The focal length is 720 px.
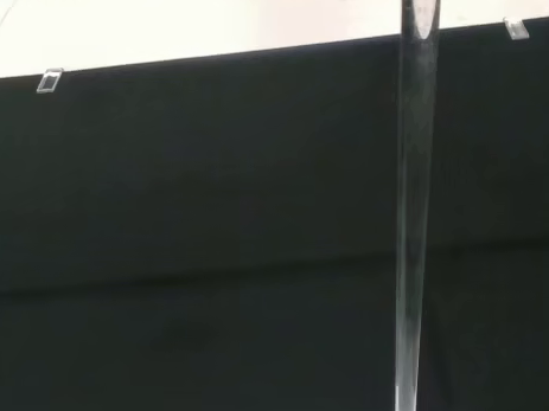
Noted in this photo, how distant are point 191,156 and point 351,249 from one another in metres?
0.20

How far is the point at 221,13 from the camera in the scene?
9.052ft

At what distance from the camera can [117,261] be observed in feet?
1.88

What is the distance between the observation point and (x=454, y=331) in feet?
1.56

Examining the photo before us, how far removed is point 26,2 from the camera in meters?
3.06

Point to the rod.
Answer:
[414, 228]

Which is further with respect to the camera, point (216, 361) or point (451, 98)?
point (451, 98)

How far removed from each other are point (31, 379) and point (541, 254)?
0.36 meters

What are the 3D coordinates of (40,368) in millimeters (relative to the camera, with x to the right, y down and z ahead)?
(-156, 110, 500)

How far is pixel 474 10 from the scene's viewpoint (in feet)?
8.39

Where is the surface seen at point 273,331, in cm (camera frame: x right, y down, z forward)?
(-0.1, 8.6, 49.6)

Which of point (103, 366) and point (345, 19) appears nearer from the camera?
point (103, 366)

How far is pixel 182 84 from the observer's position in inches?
30.67

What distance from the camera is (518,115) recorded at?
2.153ft

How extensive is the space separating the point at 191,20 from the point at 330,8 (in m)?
0.52

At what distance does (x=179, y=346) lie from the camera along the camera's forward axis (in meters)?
0.50

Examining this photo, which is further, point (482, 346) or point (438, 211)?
point (438, 211)

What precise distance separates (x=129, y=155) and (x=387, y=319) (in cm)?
31.5
